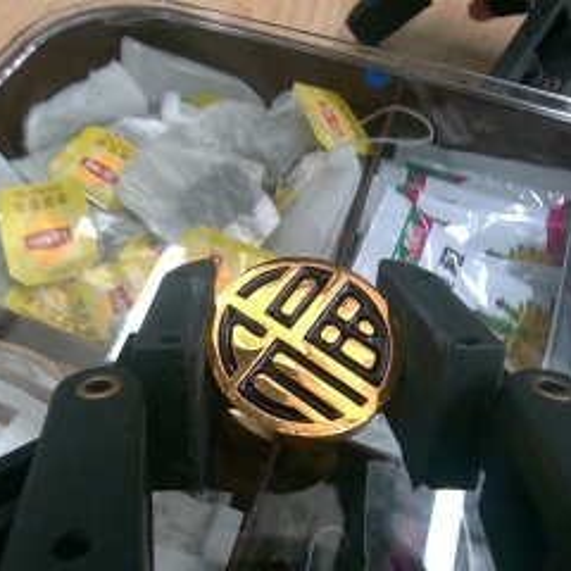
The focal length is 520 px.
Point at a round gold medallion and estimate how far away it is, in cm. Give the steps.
Pixel: (303, 348)
Edge pixels: (212, 349), (393, 349)
Size in the image = 393 − 212 = 181 px
Physical size ≈ 3.2 cm
Depth = focal length × physical size / size in the image = 520 × 3.2 / 181 = 9.2 cm
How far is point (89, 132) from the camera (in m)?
0.185
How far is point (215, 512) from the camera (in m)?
0.137
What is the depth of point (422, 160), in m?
0.195
